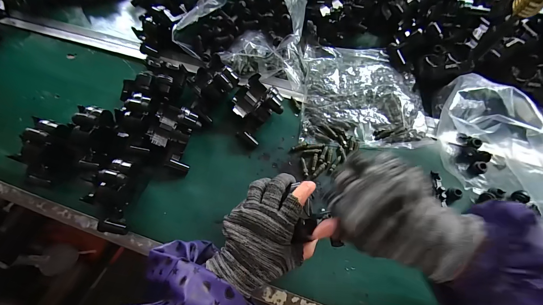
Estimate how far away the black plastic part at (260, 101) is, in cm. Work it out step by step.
Opposite edges: (248, 80), (282, 112)
Physical size ≈ 7.2 cm
Size in pixels = sqrt((282 - 248)^2 + (112 - 80)^2) = 47 px
Focal length ≈ 260 px
Depth = focal length * physical size / size in pixels = 260 * 7.2 / 47 = 39.8 cm
